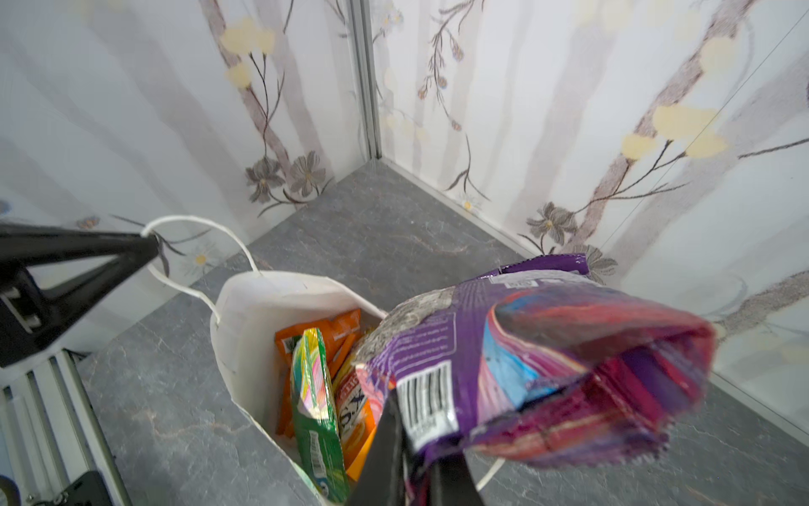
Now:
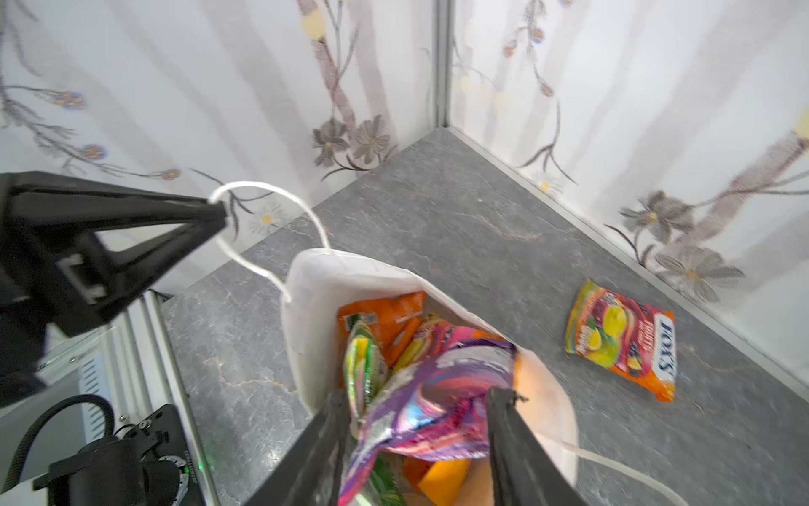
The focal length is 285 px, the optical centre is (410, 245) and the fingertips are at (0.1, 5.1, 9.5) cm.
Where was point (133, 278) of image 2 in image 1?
[67, 308]
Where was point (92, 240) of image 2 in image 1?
[27, 277]
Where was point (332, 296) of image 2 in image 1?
[267, 320]
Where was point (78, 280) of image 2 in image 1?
[16, 311]
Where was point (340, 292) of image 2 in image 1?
[275, 315]
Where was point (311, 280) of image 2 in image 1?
[243, 304]
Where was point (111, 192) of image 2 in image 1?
[46, 233]
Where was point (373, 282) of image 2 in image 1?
[307, 302]
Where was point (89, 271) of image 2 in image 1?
[24, 306]
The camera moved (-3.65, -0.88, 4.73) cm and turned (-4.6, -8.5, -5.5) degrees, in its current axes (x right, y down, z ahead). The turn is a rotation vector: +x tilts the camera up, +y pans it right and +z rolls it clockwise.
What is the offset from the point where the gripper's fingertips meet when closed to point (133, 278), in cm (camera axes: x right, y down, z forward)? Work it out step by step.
Same point in image 1: (67, 308)
Lens distortion: small, but non-square pixels can throw off triangulation
Depth by eye: about 15.7 cm
Right of the camera: about -15.4 cm
Down from the camera: about 1.7 cm
Offset = (right, down, depth) - fingertips = (-15.4, 1.7, 15.7) - (0.1, 5.1, 9.5) = (-15.5, -3.4, 6.2) cm
Between the fingers? no
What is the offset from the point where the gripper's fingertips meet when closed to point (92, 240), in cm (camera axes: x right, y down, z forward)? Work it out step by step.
Same point in image 1: (27, 277)
Lens distortion: small, but non-square pixels can throw off triangulation
Depth by eye: about 14.2 cm
Right of the camera = (x - centre x) * depth / focal length = (92 - 410) * 14.2 / 285 = -15.8 cm
Down from the camera = (y - centre y) * depth / focal length = (240 - 245) * 14.2 / 285 = -0.2 cm
Offset = (right, down, depth) - fingertips = (-15.8, -0.2, 14.2) - (0.1, 5.1, 9.5) = (-15.9, -5.3, 4.7) cm
Between the fingers? no
